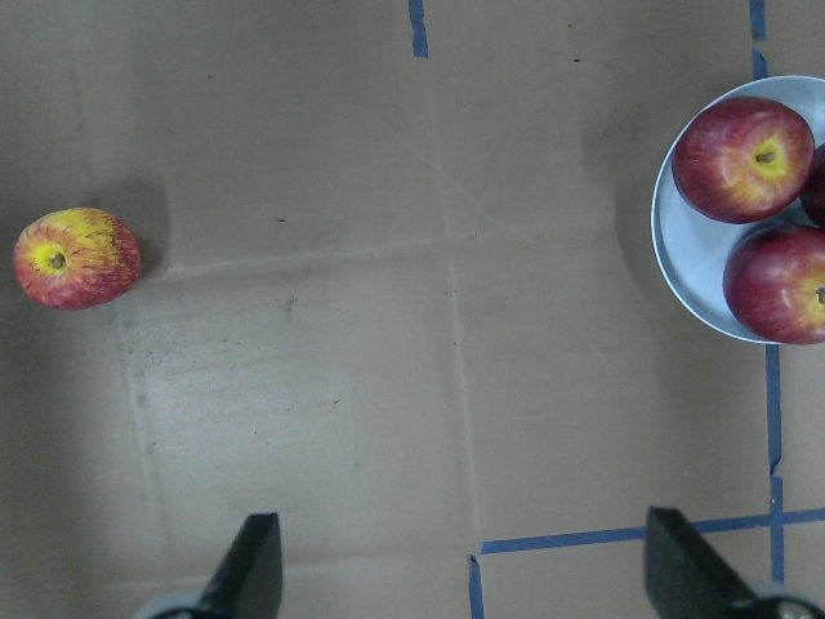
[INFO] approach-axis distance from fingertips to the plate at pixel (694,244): 28.2 centimeters
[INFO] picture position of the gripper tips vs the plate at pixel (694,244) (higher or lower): lower
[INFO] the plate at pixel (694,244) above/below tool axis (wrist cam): 7.8 centimeters up
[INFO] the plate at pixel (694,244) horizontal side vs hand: right
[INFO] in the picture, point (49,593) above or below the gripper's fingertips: below
